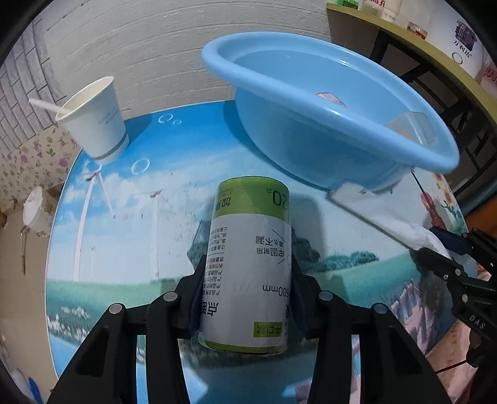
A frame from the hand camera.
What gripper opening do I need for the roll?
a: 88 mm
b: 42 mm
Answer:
b
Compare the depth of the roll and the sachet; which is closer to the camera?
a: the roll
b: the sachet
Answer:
a
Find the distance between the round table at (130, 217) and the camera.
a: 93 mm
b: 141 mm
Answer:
b
